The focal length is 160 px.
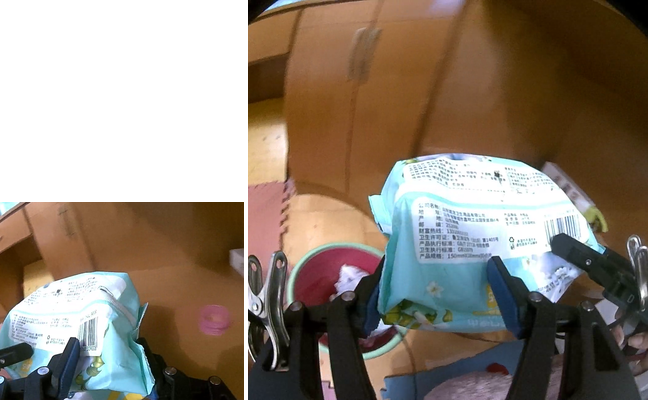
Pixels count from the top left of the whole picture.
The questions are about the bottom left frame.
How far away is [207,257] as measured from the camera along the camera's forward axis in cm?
32.6

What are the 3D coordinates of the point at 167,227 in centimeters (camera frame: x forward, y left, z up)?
(29.8, -10.1, 15.6)

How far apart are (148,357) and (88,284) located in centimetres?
9.0

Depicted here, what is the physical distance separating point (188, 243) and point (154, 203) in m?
0.116

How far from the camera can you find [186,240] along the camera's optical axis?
309mm

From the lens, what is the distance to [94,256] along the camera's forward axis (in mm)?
355

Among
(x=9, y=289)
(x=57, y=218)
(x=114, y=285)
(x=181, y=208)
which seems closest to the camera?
(x=114, y=285)

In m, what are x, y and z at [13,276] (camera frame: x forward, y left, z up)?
(1.116, 0.947, 0.221)

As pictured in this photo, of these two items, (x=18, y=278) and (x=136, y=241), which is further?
(x=18, y=278)

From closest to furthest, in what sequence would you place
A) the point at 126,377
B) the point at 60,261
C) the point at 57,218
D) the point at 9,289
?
the point at 126,377, the point at 57,218, the point at 60,261, the point at 9,289

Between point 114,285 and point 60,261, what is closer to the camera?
point 114,285

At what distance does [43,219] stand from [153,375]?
30.04 inches

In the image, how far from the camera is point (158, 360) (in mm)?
88

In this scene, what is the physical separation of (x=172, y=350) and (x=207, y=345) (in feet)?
0.153

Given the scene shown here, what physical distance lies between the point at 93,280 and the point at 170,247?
9.61 inches

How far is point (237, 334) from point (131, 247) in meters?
0.270

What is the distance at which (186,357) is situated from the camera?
0.167 meters

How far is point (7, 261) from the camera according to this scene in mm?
1045

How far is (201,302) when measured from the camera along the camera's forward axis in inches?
9.13

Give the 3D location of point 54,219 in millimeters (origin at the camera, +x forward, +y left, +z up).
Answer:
(568, 292, 363)

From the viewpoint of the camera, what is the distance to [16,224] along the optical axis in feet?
2.000

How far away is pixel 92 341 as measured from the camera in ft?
0.339
